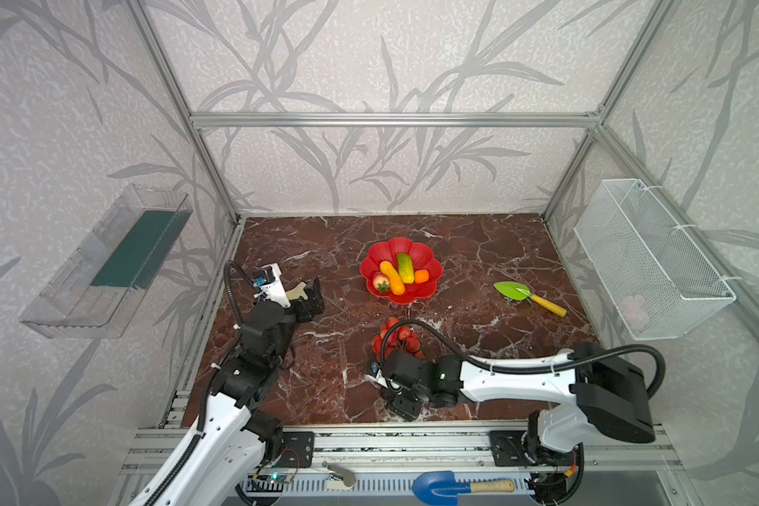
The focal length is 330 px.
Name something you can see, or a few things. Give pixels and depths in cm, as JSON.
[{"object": "green-yellow fake cucumber", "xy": [405, 263], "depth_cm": 104.4}, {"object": "small grey bracket", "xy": [339, 478], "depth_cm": 71.4}]
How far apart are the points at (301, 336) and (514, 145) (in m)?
0.887
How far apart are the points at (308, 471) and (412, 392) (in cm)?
30.4
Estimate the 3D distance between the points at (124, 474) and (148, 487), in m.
0.448
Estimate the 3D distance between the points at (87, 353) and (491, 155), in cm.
117.2
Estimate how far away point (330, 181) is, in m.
1.163
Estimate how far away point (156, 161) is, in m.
0.854
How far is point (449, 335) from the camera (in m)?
0.938
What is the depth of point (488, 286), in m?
1.046
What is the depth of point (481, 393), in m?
0.549
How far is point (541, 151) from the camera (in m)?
1.080
